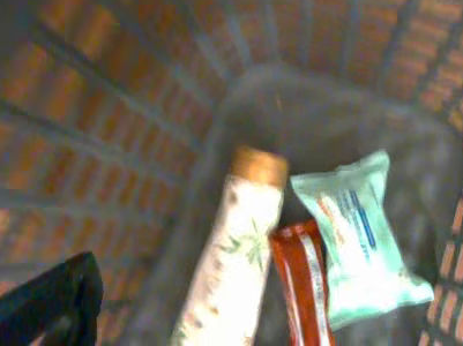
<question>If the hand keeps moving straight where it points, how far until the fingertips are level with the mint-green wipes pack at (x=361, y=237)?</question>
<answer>16.2 centimetres.</answer>
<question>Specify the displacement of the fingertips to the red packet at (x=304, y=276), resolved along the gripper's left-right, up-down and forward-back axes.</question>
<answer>Right by 1.4 centimetres; down by 15.7 centimetres; forward by 15.1 centimetres.</answer>
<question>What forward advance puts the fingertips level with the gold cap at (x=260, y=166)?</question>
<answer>19.9 centimetres.</answer>
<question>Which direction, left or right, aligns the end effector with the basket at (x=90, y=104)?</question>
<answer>Left.</answer>
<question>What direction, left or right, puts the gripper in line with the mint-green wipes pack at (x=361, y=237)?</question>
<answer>Right.</answer>
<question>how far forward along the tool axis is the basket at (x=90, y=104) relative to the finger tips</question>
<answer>12.1 centimetres.</answer>
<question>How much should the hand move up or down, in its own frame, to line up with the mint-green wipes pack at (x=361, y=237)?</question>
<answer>Down by 12.7 centimetres.</answer>
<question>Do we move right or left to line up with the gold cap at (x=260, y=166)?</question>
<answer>Left.</answer>
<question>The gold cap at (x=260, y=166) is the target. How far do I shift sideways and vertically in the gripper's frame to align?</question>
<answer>Left by 2.2 centimetres; down by 8.4 centimetres.</answer>
